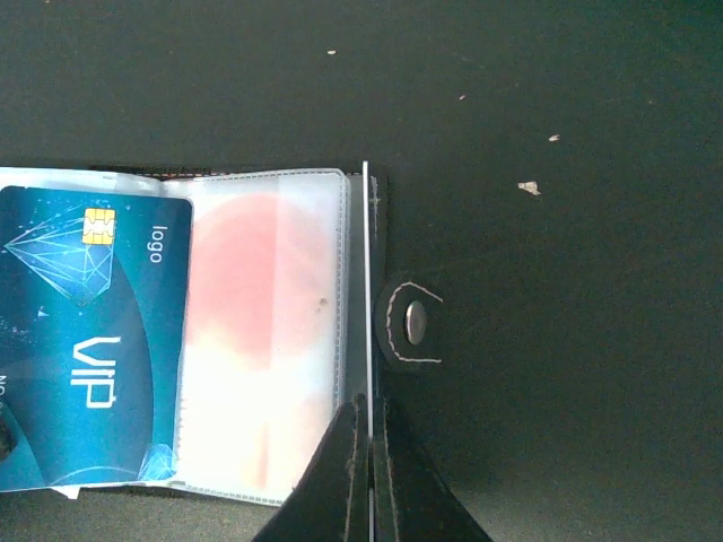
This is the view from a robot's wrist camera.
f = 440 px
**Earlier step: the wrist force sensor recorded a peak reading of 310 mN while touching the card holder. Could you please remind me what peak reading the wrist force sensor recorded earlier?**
The wrist force sensor recorded a peak reading of 310 mN.

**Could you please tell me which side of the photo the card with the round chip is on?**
The card is on the left side, but its chip is roughly square rather than round.

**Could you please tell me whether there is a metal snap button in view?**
Yes, there is a metal snap button on the dark tab near the middle of the photo.

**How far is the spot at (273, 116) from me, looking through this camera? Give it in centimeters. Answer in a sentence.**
Measured from the camera, the spot at (273, 116) is 15 centimetres away.

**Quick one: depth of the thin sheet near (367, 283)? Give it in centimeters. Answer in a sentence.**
The image puts the thin sheet near (367, 283) at a depth of 13 centimetres.

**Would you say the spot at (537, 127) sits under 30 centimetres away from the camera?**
Yes

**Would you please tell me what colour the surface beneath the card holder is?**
The surface is a very dark grey, close to black.

